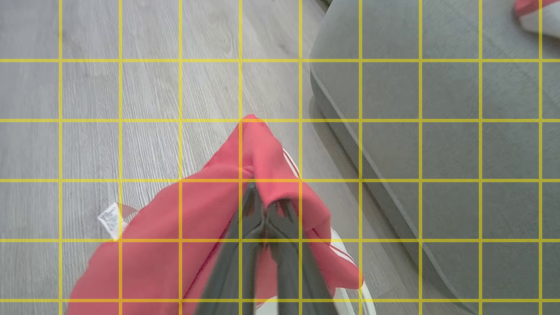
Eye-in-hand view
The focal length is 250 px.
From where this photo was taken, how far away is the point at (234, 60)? The distance between the lens and the point at (234, 60) is 637 millimeters.
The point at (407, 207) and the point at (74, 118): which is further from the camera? Of the pair the point at (407, 207) and the point at (74, 118), the one farther out is the point at (74, 118).
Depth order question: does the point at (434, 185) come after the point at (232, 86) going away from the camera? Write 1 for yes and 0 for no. 0
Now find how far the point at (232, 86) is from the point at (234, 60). Between the point at (234, 60) and the point at (232, 86), the distance is 96 millimeters.
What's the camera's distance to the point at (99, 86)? The point at (99, 86) lies at roughly 511 millimeters from the camera.
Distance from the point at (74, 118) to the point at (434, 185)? The actual distance between the point at (434, 185) and the point at (74, 118) is close to 642 millimeters.
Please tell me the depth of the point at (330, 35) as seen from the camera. The distance between the lens and the point at (330, 35) is 434 millimeters.
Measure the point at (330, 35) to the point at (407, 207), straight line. The distance from the point at (330, 35) to the point at (407, 207) is 318 millimeters.
